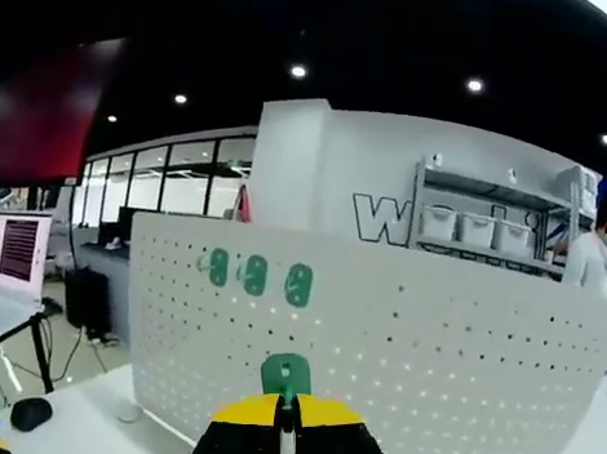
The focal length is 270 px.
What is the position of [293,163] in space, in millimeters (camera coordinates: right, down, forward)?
(-90, -636, 2659)

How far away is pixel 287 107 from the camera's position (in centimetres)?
274.2

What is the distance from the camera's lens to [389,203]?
101.49 inches

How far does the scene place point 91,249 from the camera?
207.2 cm

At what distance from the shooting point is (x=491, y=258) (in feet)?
7.11

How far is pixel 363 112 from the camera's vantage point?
8.945 ft

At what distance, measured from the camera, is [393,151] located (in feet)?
8.54

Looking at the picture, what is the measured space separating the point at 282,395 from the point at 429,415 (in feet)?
0.72

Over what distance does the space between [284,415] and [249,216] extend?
2702 millimetres

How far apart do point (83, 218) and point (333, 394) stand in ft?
21.34

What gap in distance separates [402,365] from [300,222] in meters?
2.37

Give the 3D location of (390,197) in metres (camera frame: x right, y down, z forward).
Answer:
(0.848, -0.300, 2.574)

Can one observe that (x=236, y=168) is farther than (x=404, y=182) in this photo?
Yes

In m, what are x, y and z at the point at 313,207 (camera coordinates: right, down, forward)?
(0.094, -0.195, 2.647)

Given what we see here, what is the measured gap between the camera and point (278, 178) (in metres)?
2.70

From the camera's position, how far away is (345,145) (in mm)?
2767

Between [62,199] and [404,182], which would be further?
[62,199]

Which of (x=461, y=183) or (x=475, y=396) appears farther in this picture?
(x=461, y=183)

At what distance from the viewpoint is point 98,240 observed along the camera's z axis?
2153mm

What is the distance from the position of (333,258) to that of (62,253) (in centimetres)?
486.9

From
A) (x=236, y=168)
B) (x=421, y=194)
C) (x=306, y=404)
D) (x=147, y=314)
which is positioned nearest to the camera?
(x=306, y=404)

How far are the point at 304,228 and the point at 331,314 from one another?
2.32m

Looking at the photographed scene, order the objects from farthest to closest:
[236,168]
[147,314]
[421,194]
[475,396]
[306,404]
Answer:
[236,168] → [421,194] → [147,314] → [475,396] → [306,404]
